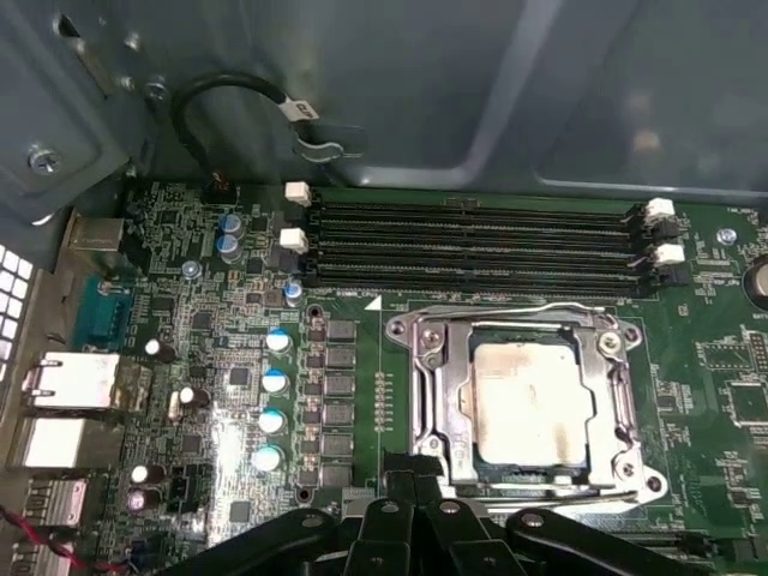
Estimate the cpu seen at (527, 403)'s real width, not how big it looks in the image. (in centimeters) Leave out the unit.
4.9

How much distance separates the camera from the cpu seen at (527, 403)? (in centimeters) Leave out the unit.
17.3

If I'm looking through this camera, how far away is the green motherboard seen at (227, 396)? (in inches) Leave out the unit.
6.9

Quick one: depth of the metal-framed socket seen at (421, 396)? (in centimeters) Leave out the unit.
17.5

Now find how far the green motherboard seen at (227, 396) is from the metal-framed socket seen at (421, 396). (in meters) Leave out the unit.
0.072

